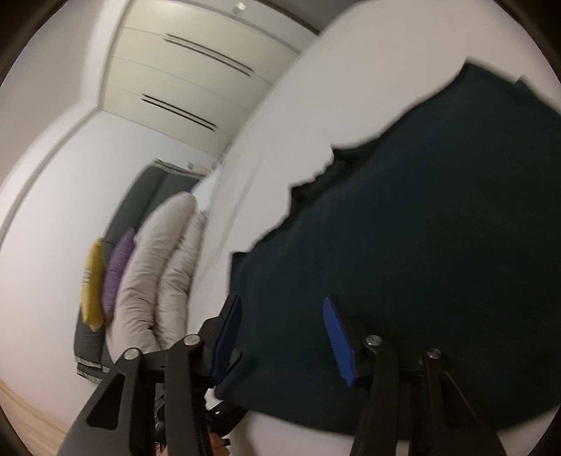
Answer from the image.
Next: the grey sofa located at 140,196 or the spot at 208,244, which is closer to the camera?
The spot at 208,244.

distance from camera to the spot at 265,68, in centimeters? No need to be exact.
145 centimeters.

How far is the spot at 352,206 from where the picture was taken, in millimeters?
168 millimeters.

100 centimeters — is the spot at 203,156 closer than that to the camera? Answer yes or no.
No.

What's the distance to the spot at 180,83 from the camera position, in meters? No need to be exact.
1.46 meters.

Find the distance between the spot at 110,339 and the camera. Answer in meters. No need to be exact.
0.62 meters.

